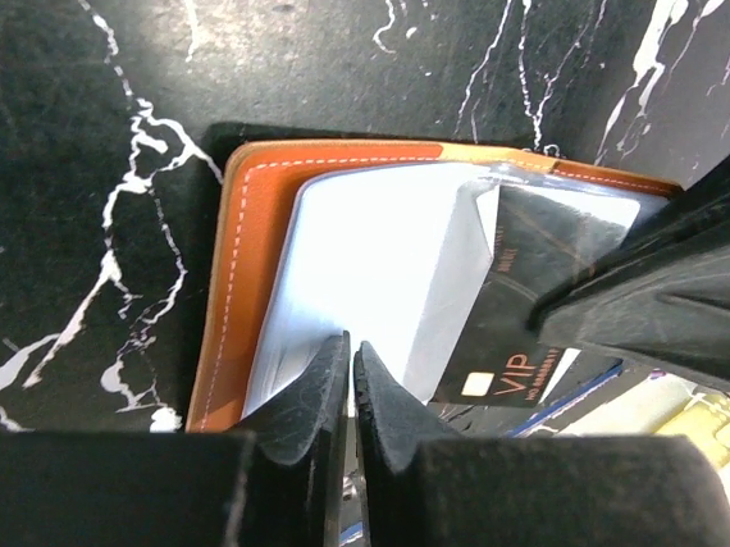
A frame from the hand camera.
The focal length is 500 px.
### The spot at x=27, y=329 vs the spot at x=427, y=369, which is nearer the lens?
spot at x=27, y=329

### I'd like to know the distance between the spot at x=635, y=419 and the spot at x=226, y=115. In centimetres, please. Number only.
64.0

### How do the spot at x=214, y=213 and the spot at x=635, y=419 compare, which is closer to the camera?
spot at x=214, y=213

### Looking at this photo, what's the depth of the spot at x=334, y=54 in centimetres? Number only.
9.8

### So is the spot at x=226, y=115 further from the camera than 20 centimetres, would you say?
no

### Less than 4.5 centimetres from the camera: is that where the spot at x=418, y=64 is?
no

